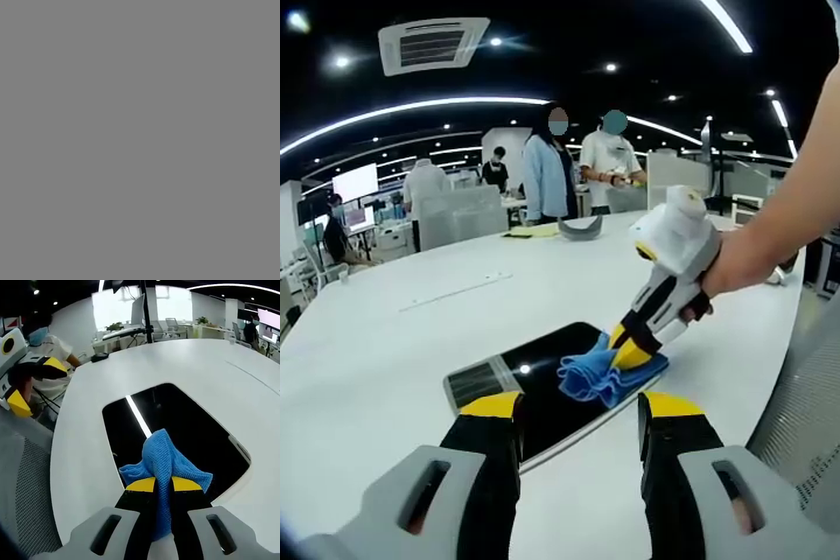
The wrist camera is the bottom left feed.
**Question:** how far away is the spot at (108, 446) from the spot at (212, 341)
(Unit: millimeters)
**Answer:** about 897 mm

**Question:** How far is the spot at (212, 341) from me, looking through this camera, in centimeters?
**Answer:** about 61.0 cm

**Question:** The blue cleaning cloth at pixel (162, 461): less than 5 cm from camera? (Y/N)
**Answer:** N

